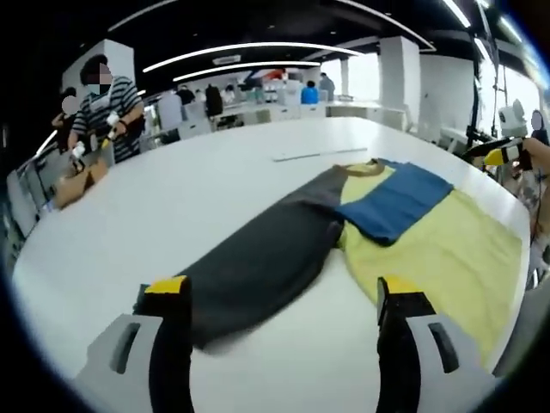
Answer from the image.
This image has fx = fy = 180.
Is it the white table at (198, 189) or the dark grey sleeve at (258, 258) that's farther from the camera? -> white table
is pixel (200, 255) nearer to camera compared to the blue sleeve at (395, 200)
Reply YES or NO. -> YES
the depth at pixel (364, 223), in metres? A rough figure will do. -> 0.22
closer one? pixel (287, 293) / pixel (341, 354) -> pixel (341, 354)
distance camera pixel (370, 68)
Report lengths in metres. A rough figure will do. -> 3.38
Compare the depth of pixel (388, 246) and pixel (352, 297); which is closer to the camera? -> pixel (352, 297)
